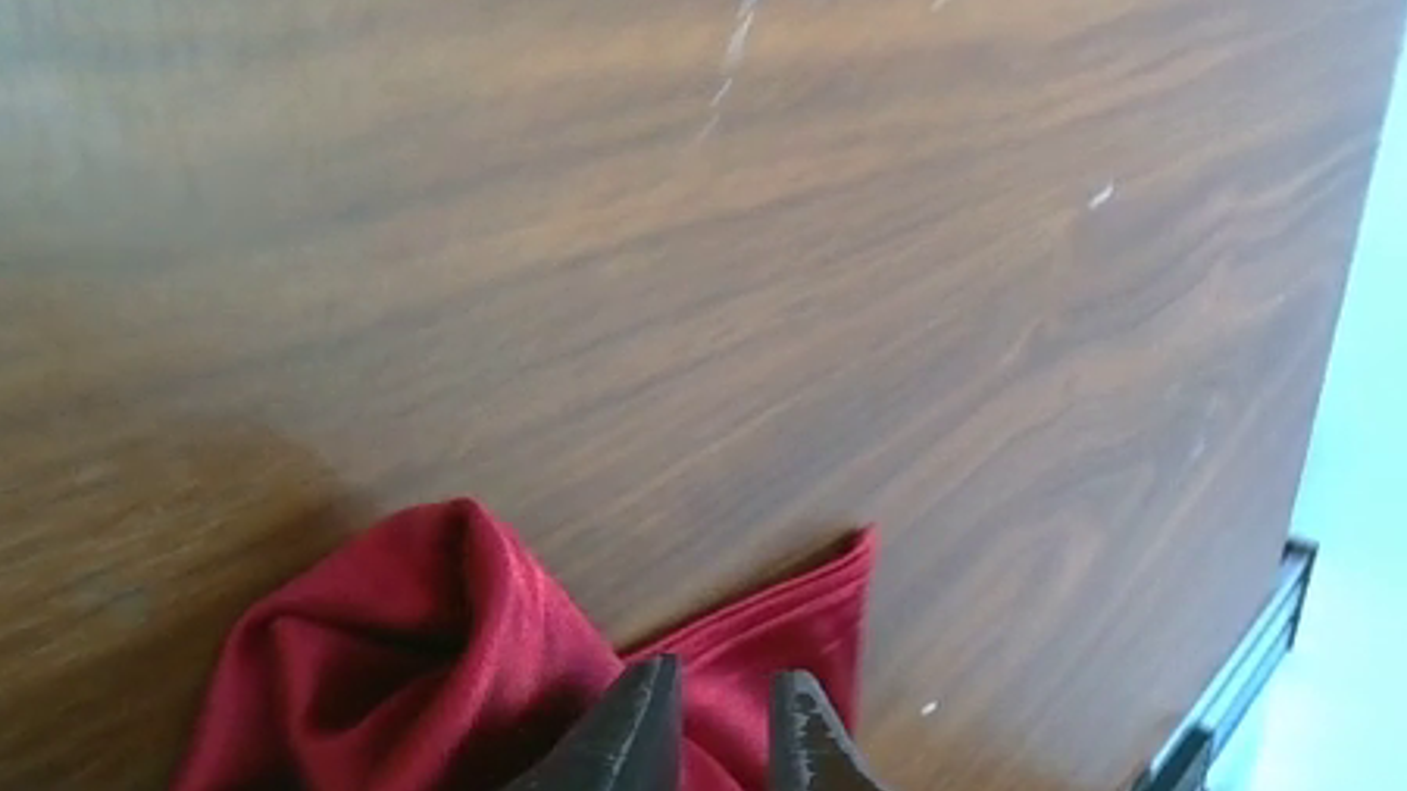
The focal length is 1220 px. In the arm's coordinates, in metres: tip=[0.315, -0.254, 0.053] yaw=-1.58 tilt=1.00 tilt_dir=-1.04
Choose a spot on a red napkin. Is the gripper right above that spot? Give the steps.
Red napkin: at (426, 664)
Spot straight below the gripper: (603, 639)
Error right in the picture ≈ -0.024 m
Error up in the picture ≈ 0.007 m, after correcting for the viewing angle (in raw pixels, the point is below the landing spot)
Picture right, in the arm's axes = (cos(yaw), sin(yaw)) = (cos(-1.58), sin(-1.58)) = (-0.009, -1.000)
Picture up, in the arm's axes = (-sin(yaw), cos(yaw)) = (1.000, -0.009)
Move = error right × picture right + error up × picture up = -0.024 × (-0.009, -1.000) + 0.007 × (1.000, -0.009) = (0.007, 0.024) m
Target = tip + move = (0.315, -0.254) + (0.007, 0.024) = (0.322, -0.230) m
Length of the move = √(0.007² + 0.024²) = 0.025 m
Lined up (within 0.02 m)? 0.025 ≥ 0.02, so no
